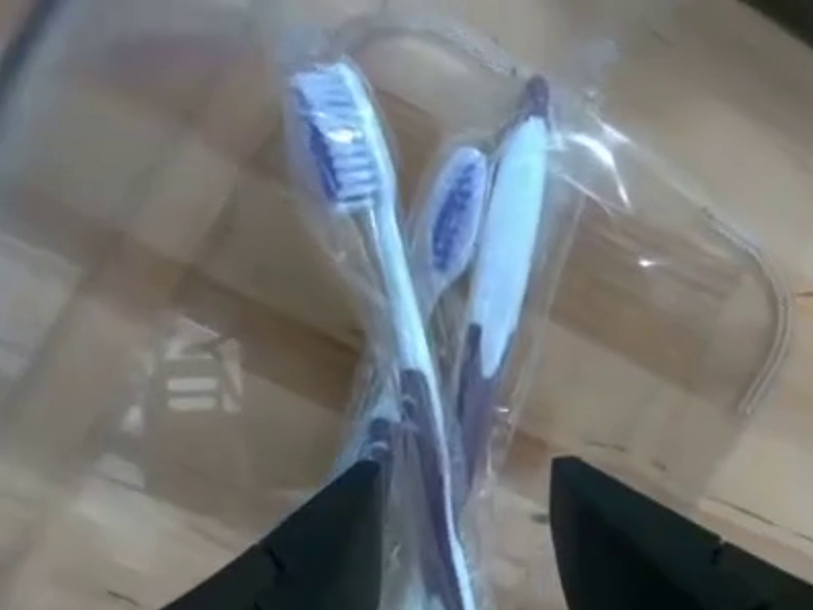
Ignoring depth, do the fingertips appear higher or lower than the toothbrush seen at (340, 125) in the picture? lower
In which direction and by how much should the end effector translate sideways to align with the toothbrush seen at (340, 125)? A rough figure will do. left by 27 mm
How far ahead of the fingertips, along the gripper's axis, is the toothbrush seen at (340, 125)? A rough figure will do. roughly 55 mm
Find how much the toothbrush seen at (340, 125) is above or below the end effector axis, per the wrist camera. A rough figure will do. up by 55 mm
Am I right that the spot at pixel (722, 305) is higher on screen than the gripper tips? yes
